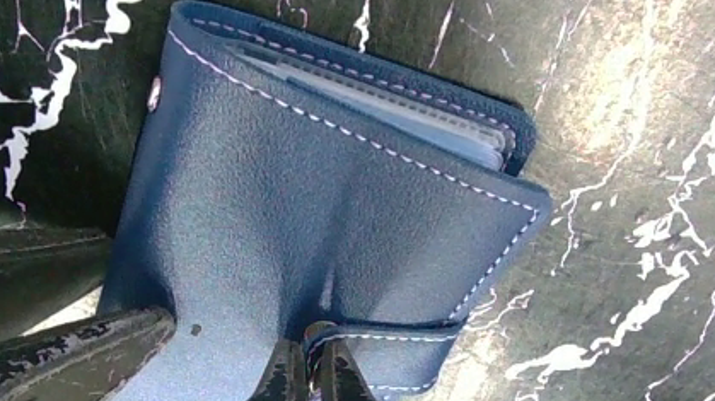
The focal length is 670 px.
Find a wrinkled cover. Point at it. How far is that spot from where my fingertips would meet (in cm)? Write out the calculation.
Where the fingertips would meet: at (316, 360), depth ~ 14.9 cm
Wrinkled cover: at (285, 210), depth ~ 12.6 cm
Forward = object depth - fingertip depth = 12.6 - 14.9 = -2.3 cm
Right of the fingertips ~ -0.5 cm
Down from the fingertips ~ -3.1 cm
Total distance = sqrt(forward**2 + right**2 + down**2) = sqrt((-2.3)**2 + (-0.5)**2 + (-3.1)**2) = 3.9 cm
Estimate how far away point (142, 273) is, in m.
0.141
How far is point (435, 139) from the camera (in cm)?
12.4
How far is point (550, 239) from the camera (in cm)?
15.1
